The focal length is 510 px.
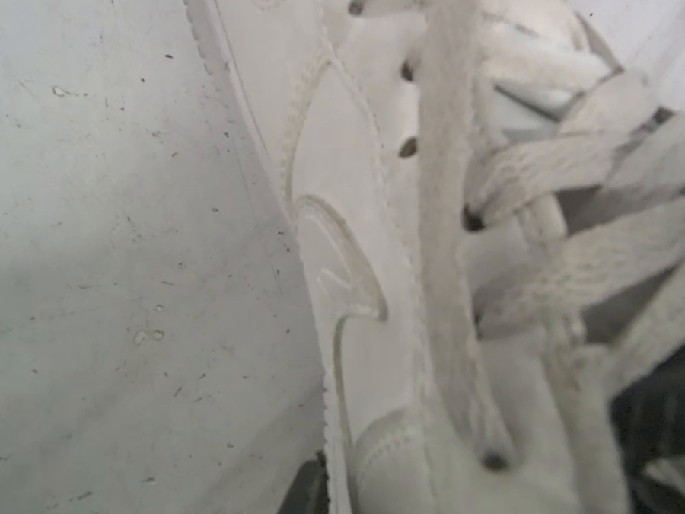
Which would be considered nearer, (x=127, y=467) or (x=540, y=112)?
(x=540, y=112)

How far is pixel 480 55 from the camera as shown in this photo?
0.218 ft

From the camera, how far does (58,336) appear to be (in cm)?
15.5

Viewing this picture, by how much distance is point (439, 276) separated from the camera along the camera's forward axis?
0.062 m

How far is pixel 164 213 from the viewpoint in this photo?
6.80 inches

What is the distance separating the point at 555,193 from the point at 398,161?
0.021m

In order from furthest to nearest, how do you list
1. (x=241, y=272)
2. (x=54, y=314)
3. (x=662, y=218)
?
(x=241, y=272) > (x=54, y=314) > (x=662, y=218)

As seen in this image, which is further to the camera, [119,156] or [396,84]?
[119,156]

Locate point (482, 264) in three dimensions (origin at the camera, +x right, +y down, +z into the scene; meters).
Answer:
(0.017, 0.001, 0.062)

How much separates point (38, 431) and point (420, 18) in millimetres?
143

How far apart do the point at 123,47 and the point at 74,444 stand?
0.120 m

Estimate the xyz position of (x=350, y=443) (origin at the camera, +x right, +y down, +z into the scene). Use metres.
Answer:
(0.002, 0.026, 0.082)

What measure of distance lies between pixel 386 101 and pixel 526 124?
2.0 centimetres

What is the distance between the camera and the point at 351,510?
8.3 cm

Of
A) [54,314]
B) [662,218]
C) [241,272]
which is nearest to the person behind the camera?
[662,218]

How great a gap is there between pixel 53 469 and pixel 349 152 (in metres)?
0.125

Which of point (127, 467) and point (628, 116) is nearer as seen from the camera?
point (628, 116)

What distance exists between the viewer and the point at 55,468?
14.9 centimetres

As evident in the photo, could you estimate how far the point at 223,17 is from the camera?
100mm

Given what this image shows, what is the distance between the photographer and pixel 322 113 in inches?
3.23

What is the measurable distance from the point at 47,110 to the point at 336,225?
0.131 m

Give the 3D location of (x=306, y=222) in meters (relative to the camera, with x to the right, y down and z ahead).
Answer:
(-0.006, -0.006, 0.089)

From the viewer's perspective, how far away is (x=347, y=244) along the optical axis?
0.079 m
